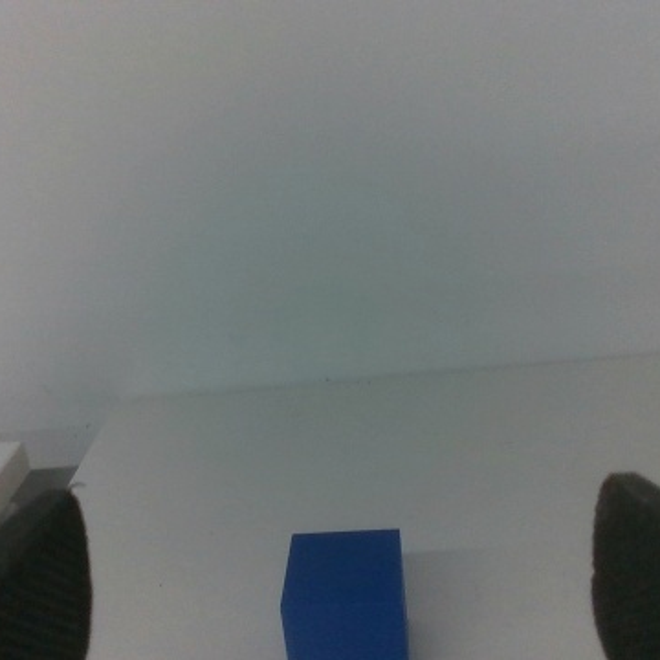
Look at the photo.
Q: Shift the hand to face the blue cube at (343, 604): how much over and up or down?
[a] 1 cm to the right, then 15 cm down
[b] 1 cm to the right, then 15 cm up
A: a
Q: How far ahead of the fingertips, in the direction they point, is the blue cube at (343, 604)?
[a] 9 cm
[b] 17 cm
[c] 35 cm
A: b
